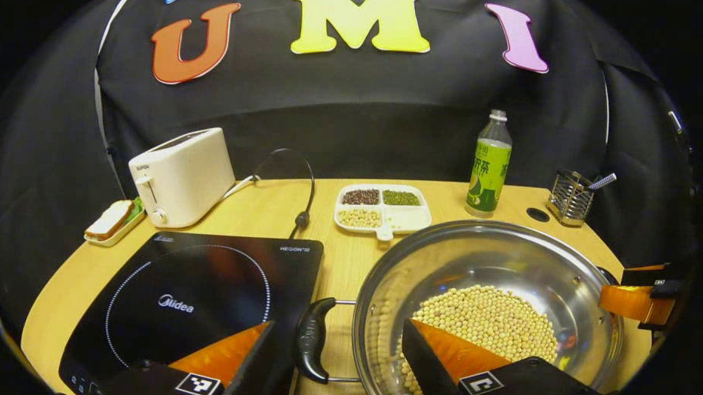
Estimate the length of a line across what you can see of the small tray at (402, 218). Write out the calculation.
Real size ≈ 14.9 cm
Opposite edges: (333, 212), (429, 212)
Size in the image = 429 - 333 = 96 px
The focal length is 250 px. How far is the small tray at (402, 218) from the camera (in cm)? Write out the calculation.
Distance from the camera = focal length · real size / size in the image = 250 · 14.9 / 96 = 38.8 cm
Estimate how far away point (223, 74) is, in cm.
45.8
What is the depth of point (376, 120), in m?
0.531
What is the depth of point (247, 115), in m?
0.527
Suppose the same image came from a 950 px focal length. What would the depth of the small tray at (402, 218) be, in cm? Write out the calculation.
Distance from the camera = focal length · real size / size in the image = 950 · 14.9 / 96 = 147.4 cm
